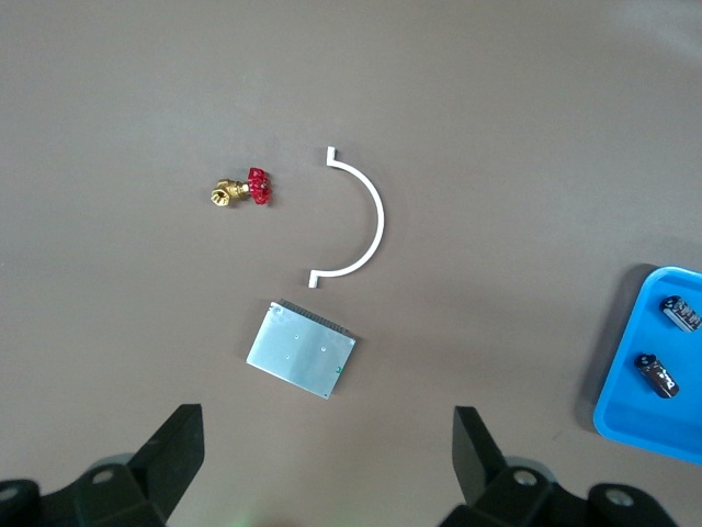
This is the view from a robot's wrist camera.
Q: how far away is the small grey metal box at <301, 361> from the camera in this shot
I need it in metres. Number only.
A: 0.603
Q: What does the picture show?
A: A robot gripper's view of a grey surface with a brass valve with a red knob, a curved white piece, a silver metal block and a blue tray holding two dark cylindrical parts.
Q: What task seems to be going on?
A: Sorting small parts into a tray
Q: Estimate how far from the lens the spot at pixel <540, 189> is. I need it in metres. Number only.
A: 0.597
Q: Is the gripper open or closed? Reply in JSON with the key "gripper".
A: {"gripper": "open"}
